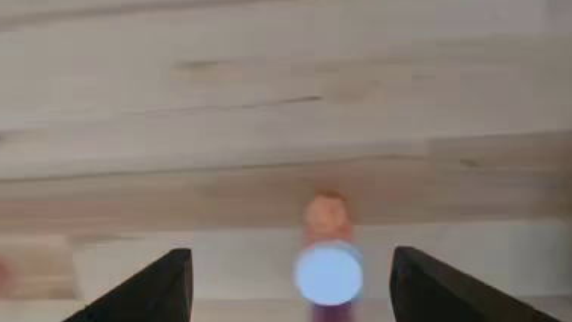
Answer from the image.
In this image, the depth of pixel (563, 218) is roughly 24 centimetres.
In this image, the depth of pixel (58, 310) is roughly 28 centimetres.
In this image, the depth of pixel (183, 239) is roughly 25 centimetres.
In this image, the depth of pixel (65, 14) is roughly 22 centimetres.
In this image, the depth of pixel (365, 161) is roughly 23 centimetres.
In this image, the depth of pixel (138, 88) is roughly 23 centimetres.
